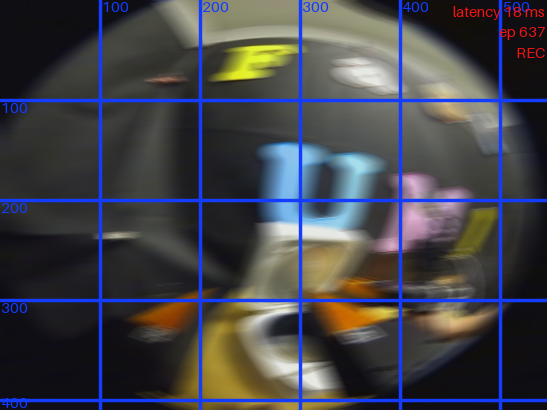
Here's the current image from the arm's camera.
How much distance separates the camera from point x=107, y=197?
Approximately 41.6 centimetres.
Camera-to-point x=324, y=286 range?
I'd estimate 42.2 centimetres.
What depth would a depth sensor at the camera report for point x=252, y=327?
About 30.5 centimetres.
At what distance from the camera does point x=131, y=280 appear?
47.7 centimetres, roughly.
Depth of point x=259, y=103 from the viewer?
The depth is 52.6 centimetres.
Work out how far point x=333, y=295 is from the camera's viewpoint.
I'd say 62.8 centimetres.
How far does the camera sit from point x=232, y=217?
Maybe 59.9 centimetres.
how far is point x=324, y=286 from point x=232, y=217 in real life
I'd say 37.9 centimetres.
